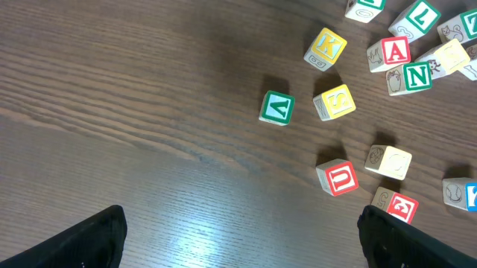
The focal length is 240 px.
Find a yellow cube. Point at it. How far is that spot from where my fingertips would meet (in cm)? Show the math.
Where the fingertips would meet: at (237, 220), depth ≈ 9.5 cm
Yellow cube: at (451, 54), depth ≈ 26.0 cm
Ahead = object depth - fingertip depth = 26.0 - 9.5 = 16.5 cm
Right of the fingertips ≈ 23.0 cm
Down from the fingertips ≈ -12.0 cm
Distance = √(ahead² + right² + down²) = √(16.5² + 23.0² + (-12.0)²) = 30.7 cm
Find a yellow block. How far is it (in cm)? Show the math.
Location: (329, 45)
Edges: (316, 38), (340, 53)
Apparent size = √((340 - 316)² + (53 - 38)²) = 28 px
True size ≈ 3.0 cm
Distance = focal length × true size / apparent size = 240 × 3.0 / 28 = 25.7 cm
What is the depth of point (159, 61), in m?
0.286
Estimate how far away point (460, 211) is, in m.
0.289
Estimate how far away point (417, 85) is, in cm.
25.9
